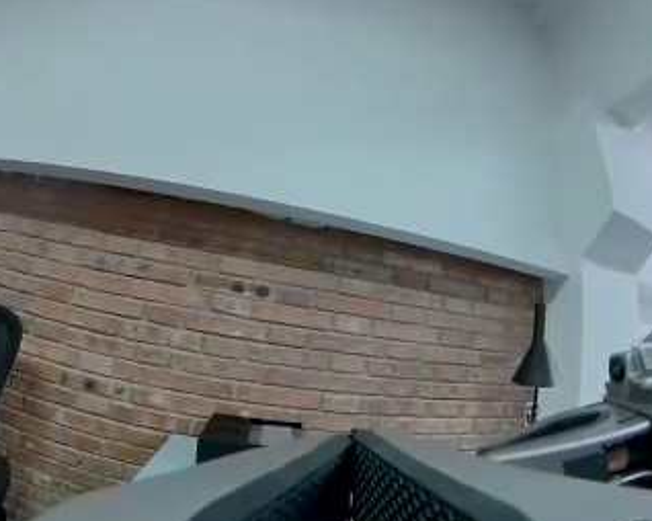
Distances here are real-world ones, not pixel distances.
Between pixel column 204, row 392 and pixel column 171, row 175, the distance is 58.2 centimeters.
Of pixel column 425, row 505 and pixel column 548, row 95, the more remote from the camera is pixel column 548, row 95.
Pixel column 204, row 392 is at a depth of 77.4 centimeters.
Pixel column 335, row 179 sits 83.6 centimeters from the camera.
